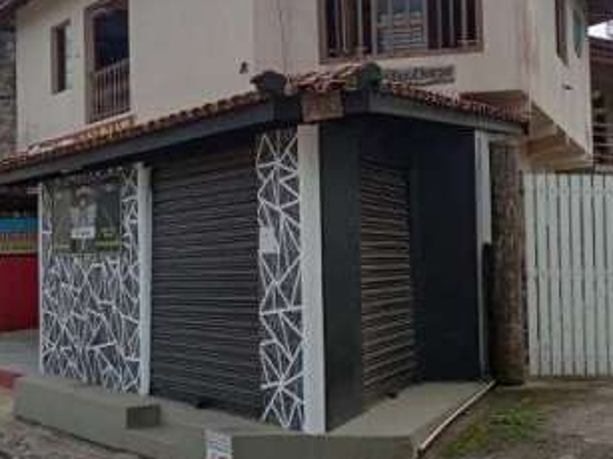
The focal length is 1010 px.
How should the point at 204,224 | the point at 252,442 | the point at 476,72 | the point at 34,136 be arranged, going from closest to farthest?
the point at 252,442
the point at 204,224
the point at 476,72
the point at 34,136

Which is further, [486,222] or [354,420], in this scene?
[486,222]

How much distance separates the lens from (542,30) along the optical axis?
12.8 metres

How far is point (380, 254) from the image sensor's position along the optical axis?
9394mm

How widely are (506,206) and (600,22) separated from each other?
11057 millimetres

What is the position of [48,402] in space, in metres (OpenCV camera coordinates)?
(-2.79, 1.88, 11.18)

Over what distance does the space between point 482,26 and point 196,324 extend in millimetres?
4716

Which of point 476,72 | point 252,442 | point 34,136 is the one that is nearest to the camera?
point 252,442

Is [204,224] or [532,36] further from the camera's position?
[532,36]

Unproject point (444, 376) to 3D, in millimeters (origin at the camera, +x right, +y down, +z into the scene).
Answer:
(1398, 1486, 10192)

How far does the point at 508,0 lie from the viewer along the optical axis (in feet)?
37.0

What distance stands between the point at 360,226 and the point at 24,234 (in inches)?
549

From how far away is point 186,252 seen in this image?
1002cm

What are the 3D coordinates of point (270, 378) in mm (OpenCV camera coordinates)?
(-300, 1256, 8584)

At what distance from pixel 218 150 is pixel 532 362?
12.8 ft

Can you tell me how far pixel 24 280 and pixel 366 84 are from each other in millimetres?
15396

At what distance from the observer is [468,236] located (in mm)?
10177

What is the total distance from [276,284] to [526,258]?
3050 millimetres

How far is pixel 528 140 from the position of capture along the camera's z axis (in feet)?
44.7

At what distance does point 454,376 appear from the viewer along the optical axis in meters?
10.2

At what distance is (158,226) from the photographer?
34.6 feet

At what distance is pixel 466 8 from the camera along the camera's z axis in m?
11.6

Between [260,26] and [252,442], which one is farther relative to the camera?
[260,26]
